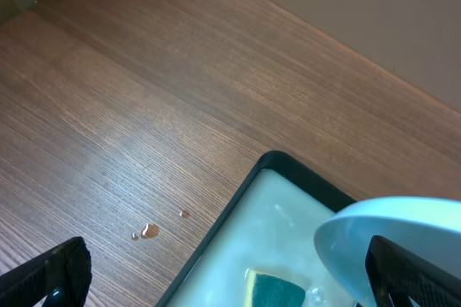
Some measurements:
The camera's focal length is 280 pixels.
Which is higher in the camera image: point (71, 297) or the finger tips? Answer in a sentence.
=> The finger tips are higher in the camera image.
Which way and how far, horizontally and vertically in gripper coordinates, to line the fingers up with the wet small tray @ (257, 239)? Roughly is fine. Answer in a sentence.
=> To line the gripper up with the wet small tray @ (257, 239) in its own frame, it should move 3 centimetres right and 15 centimetres down.
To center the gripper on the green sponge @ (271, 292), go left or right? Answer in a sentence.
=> In this image, the green sponge @ (271, 292) sits on the gripper's right.
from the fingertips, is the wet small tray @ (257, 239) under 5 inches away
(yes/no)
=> No.
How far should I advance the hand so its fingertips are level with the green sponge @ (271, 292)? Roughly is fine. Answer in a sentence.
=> Depth-wise, along the approach, the green sponge @ (271, 292) lies in front of the fingers by 11 centimetres.
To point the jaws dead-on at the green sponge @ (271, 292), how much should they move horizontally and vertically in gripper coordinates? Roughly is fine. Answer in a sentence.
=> Aligning the claw with the green sponge @ (271, 292) in the gripper's frame takes 4 centimetres right and 17 centimetres down.
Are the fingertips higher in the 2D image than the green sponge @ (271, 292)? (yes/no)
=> Yes.
